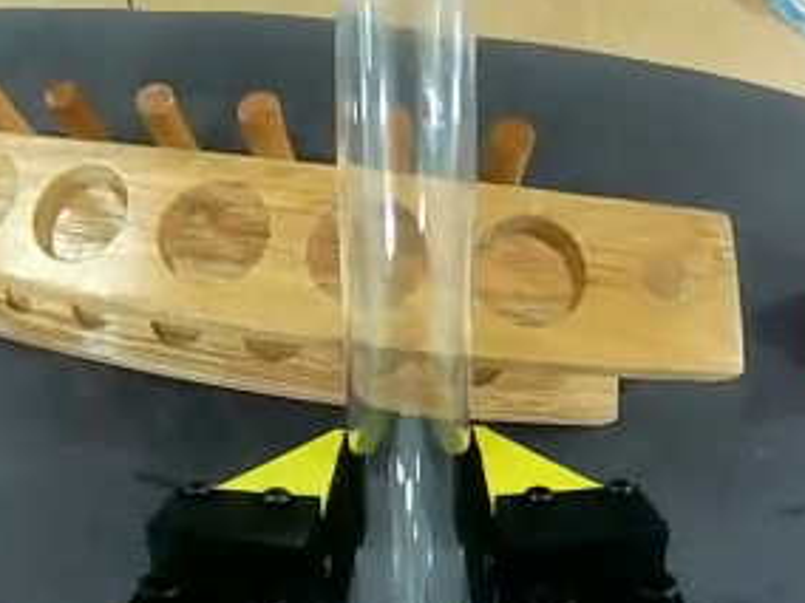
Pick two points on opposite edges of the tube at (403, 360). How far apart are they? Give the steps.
Physical size ~ 2.1 cm
Edges: (344, 360), (469, 360)
Apparent size = 469 - 344 = 125 px
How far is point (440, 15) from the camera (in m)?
0.090
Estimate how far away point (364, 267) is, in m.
0.096
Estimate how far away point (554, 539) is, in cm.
7.0
